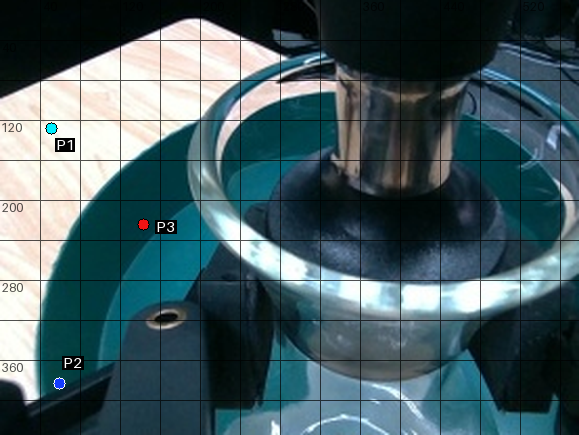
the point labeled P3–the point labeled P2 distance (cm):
12
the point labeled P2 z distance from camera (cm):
20
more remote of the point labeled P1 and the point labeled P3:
point labeled P1
